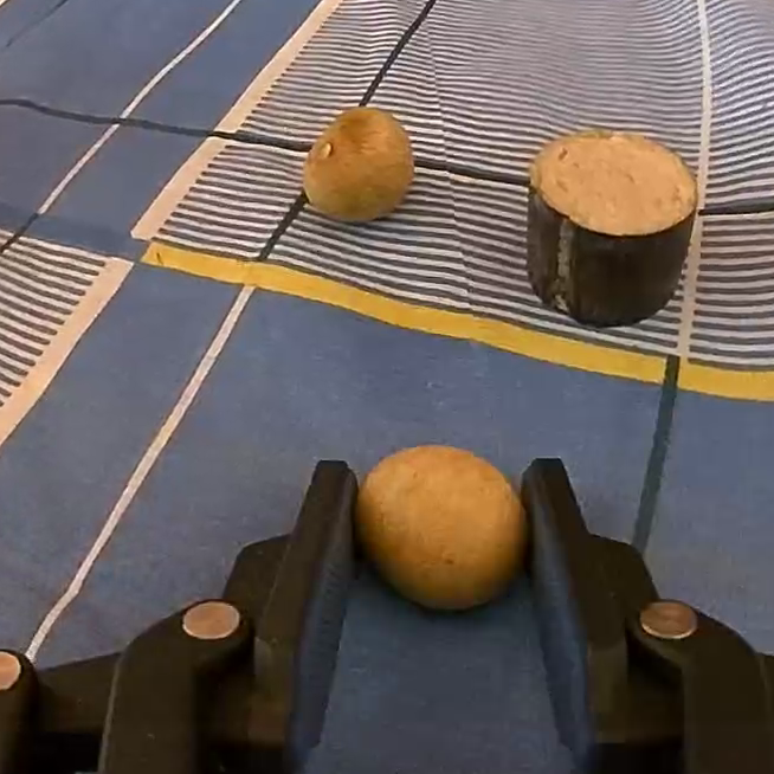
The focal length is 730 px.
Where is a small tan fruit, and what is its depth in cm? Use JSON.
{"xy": [359, 171], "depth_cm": 16.1}
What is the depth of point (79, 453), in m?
0.134
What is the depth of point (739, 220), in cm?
16.1
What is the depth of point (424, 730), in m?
0.097
